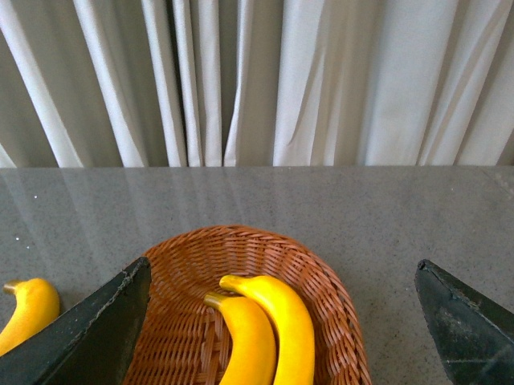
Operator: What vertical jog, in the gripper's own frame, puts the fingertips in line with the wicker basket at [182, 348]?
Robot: Estimate: 22 cm down.
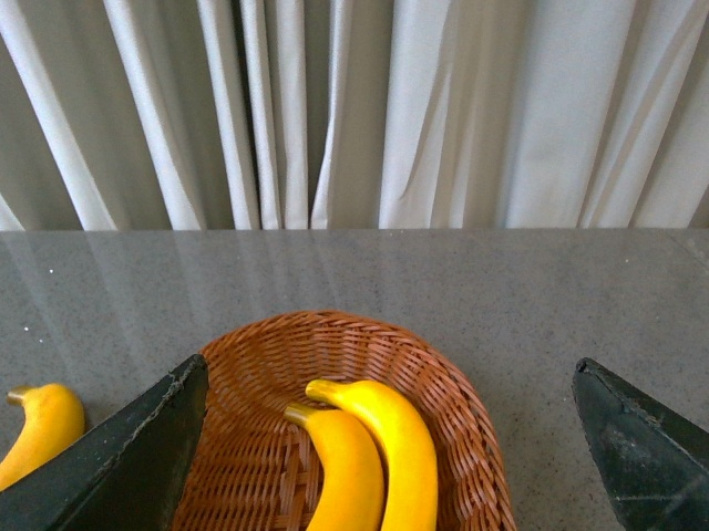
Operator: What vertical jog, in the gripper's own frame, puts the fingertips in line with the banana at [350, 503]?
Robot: Estimate: 17 cm down.
